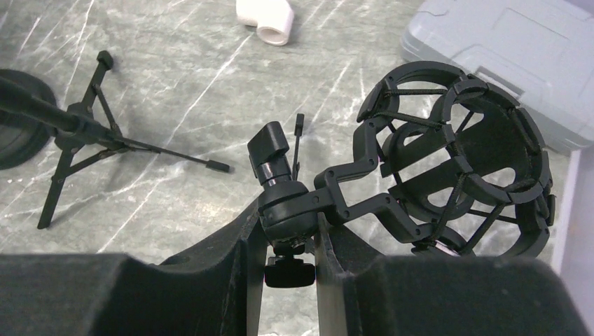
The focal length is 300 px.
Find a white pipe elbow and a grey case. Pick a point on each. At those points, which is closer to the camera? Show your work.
White pipe elbow: pixel (270, 21), depth ≈ 31.0 cm
Grey case: pixel (504, 48), depth ≈ 27.6 cm
Comparison: 27.6 < 31.0
Closer: grey case
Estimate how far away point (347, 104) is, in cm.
31.9
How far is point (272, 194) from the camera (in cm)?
11.3
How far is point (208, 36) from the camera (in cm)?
34.1
